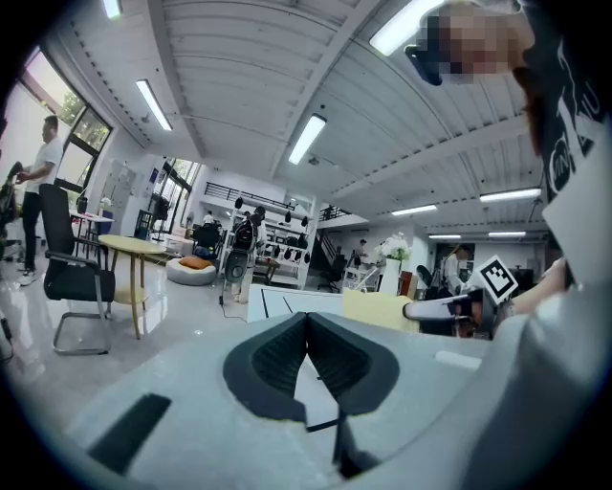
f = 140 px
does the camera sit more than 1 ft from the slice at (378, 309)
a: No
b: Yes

a

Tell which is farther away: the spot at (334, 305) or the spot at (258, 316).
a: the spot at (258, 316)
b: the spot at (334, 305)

b

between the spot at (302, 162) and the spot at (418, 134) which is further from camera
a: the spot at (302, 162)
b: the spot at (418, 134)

a

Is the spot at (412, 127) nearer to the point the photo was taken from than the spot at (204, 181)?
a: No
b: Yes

b

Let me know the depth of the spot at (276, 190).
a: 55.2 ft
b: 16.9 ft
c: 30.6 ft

b

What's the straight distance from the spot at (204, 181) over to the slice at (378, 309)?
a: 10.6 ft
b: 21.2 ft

b

